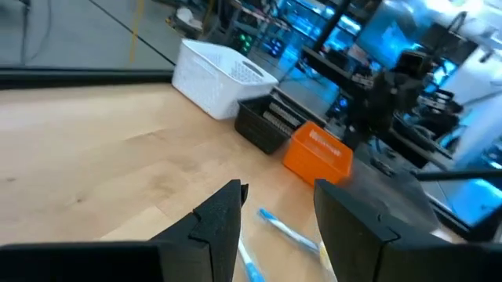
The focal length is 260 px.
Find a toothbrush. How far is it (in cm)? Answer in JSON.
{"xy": [311, 246], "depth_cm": 30.6}
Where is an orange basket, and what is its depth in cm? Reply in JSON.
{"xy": [318, 157], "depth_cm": 41.0}
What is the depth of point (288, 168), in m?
0.449
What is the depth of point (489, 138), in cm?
399.4
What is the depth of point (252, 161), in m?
0.411
